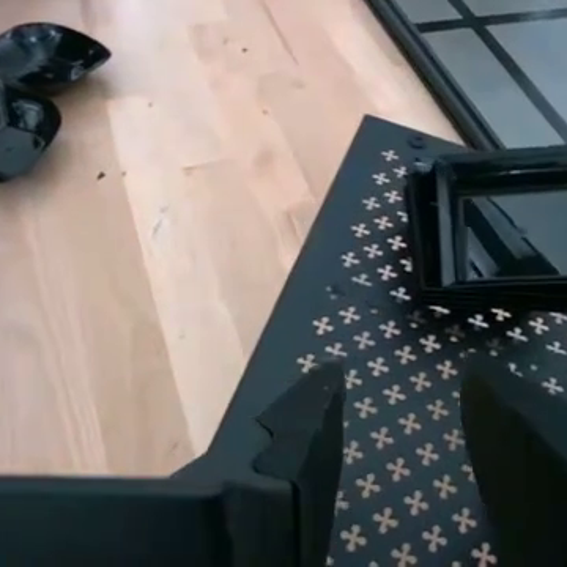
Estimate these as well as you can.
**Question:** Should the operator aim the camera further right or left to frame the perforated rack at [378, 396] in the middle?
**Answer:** right

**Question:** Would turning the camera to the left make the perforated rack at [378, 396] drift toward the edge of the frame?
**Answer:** yes

